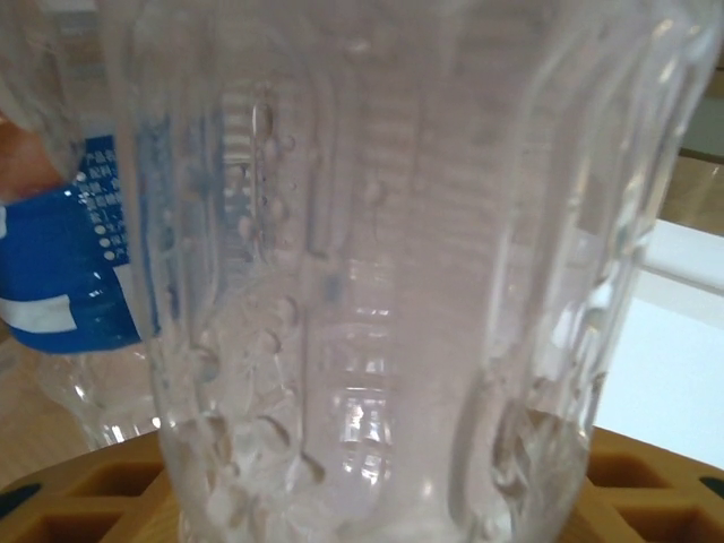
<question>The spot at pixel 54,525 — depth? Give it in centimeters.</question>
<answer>5.9</answer>
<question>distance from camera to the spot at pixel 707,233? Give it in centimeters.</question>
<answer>31.6</answer>
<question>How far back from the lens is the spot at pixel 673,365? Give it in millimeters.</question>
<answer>347</answer>
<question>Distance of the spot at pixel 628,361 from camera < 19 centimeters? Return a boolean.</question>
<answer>false</answer>
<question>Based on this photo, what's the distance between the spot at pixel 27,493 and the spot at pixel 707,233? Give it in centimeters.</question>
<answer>39.8</answer>
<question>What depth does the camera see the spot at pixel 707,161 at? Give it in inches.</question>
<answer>12.1</answer>
